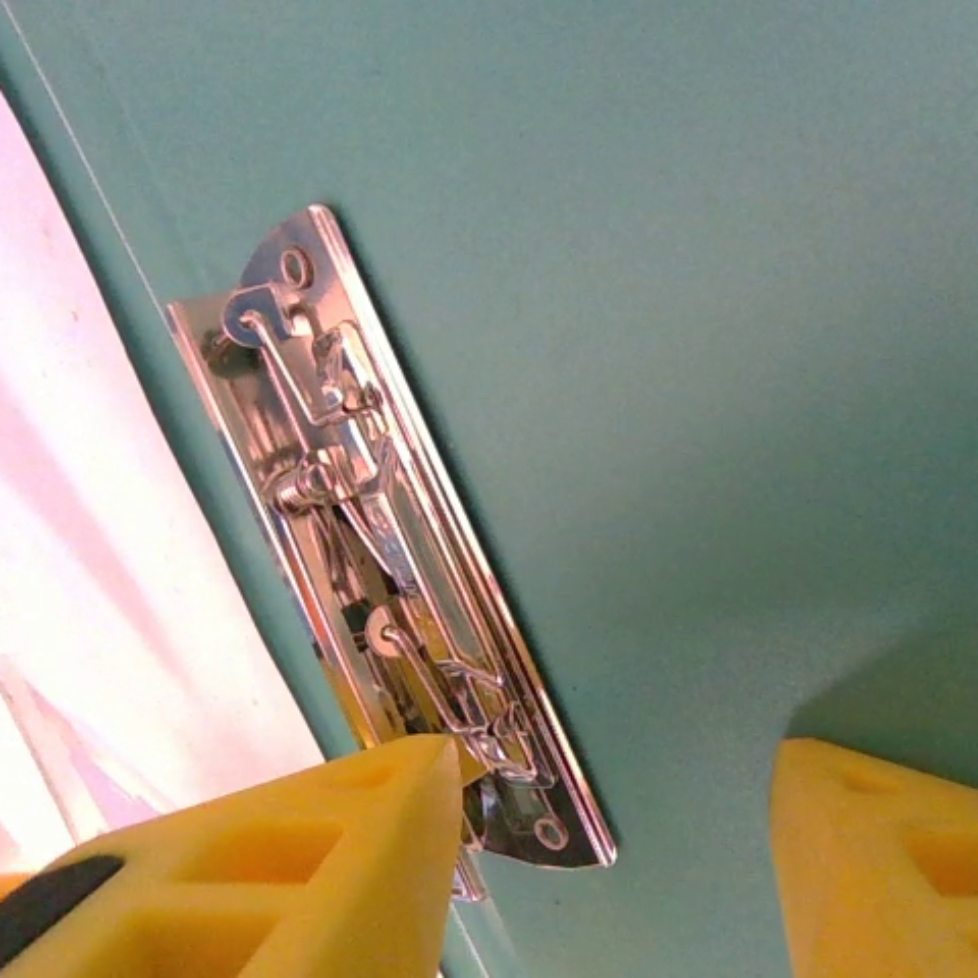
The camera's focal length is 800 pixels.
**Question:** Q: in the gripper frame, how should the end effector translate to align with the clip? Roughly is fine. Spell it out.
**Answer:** left three centimetres / up one centimetre

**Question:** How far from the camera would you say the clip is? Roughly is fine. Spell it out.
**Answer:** eleven centimetres

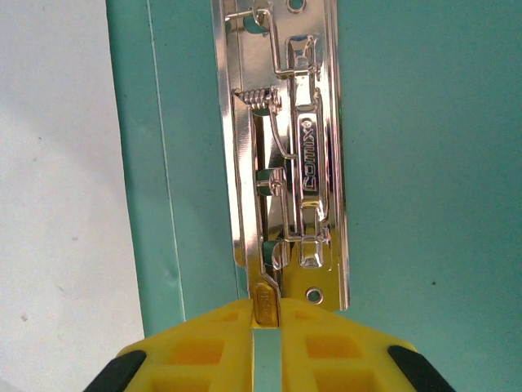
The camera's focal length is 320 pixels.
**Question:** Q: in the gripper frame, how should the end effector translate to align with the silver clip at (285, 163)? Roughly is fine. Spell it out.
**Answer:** right one centimetre / up four centimetres

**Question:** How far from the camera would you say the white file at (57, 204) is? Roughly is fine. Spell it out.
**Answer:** eleven centimetres

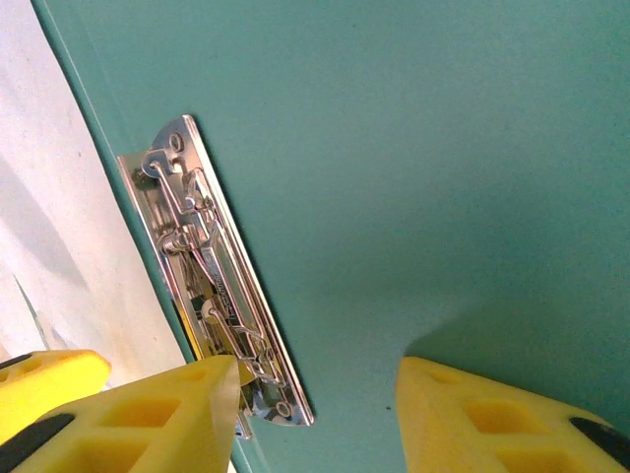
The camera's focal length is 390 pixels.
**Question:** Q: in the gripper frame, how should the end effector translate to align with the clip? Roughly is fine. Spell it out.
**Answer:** left three centimetres / up one centimetre

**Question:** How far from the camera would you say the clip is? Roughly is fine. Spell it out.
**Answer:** eleven centimetres

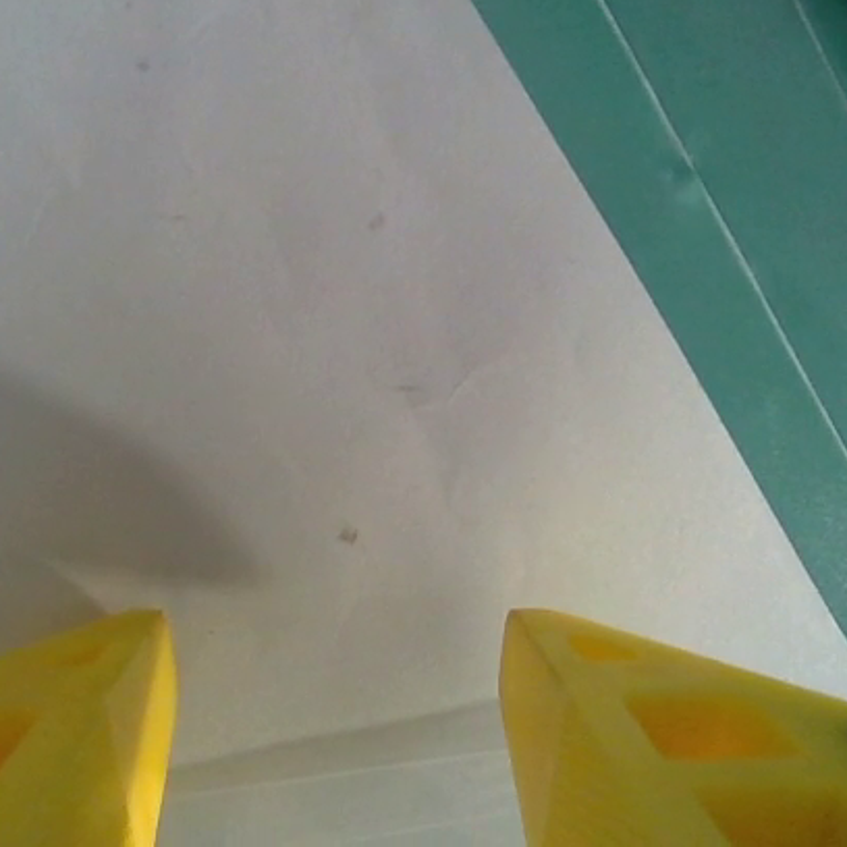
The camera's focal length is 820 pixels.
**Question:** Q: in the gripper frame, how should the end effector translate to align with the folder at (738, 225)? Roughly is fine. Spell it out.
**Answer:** right five centimetres / up four centimetres

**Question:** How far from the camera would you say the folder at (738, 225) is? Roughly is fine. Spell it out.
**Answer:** ten centimetres

